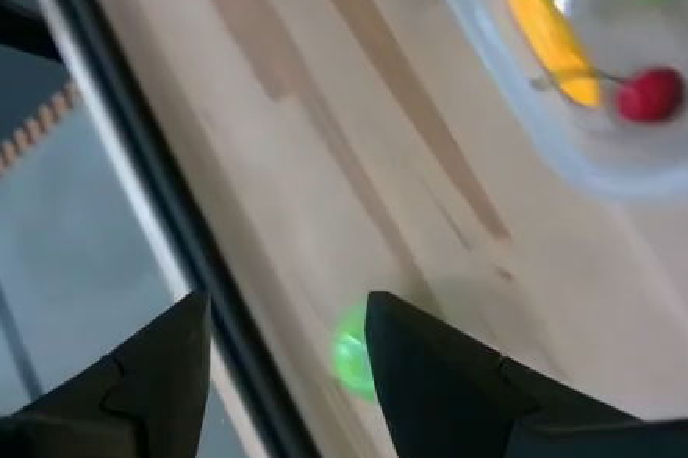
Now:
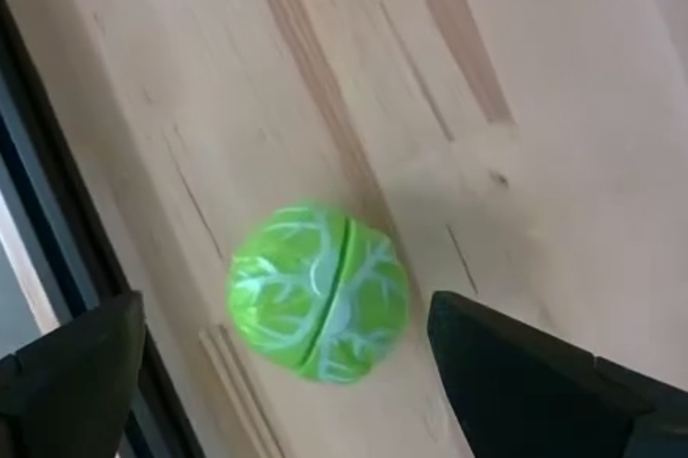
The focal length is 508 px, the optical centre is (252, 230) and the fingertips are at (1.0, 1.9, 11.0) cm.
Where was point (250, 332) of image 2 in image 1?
[347, 380]
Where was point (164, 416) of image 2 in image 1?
[300, 440]
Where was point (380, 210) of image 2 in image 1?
[428, 295]
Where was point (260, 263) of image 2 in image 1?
[347, 337]
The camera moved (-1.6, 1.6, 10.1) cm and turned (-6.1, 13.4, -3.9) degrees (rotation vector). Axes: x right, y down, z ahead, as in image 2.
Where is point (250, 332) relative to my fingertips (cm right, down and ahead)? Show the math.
In image 1: (347, 380)
Lens distortion: small
Without the rotation = (347, 380) rotated by (6.1, -13.4, 3.9) degrees = (218, 323)
Disparity in x = 218 - 250 = -32 px
Pixels from centre = 218 - 252 = -34 px
Depth = (focal length * move right - pixels from centre * move ahead) / disparity = (508 * (-1.6) - (-34) * 10.1) / (-32) = (-812.8 - (-343.4)) / (-32) = -469.4 / (-32) = 14.7 cm
Right of the camera = (x - centre x) * depth / focal length = (250 - 252) * 14.7 / 508 = -0.1 cm
Down from the camera = (y - centre y) * depth / focal length = (332 - 230) * 14.7 / 508 = 3.0 cm
Offset = (right, down, depth) - fingertips = (-0.1, 3.0, 14.7) - (1.0, 1.9, 11.0) = (-1.1, 1.1, 3.7) cm
Between the fingers? no
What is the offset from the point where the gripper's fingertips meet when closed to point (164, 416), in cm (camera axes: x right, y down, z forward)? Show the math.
In image 1: (300, 440)
Lens distortion: small
Without the rotation = (300, 440) rotated by (6.1, -13.4, 3.9) degrees = (169, 379)
Disparity in y = 379 - 416 = -37 px
Pixels from centre = 379 - 230 = 149 px
Depth = (focal length * move down - pixels from centre * move ahead) / disparity = (508 * 1.6 - 149 * 10.1) / (-37) = (812.8 - 1504.9) / (-37) = -692.1 / (-37) = 18.7 cm
Right of the camera = (x - centre x) * depth / focal length = (164 - 252) * 18.7 / 508 = -3.2 cm
Down from the camera = (y - centre y) * depth / focal length = (416 - 230) * 18.7 / 508 = 6.8 cm
Offset = (right, down, depth) - fingertips = (-3.2, 6.8, 18.7) - (1.0, 1.9, 11.0) = (-4.2, 4.9, 7.7) cm
Between the fingers? no
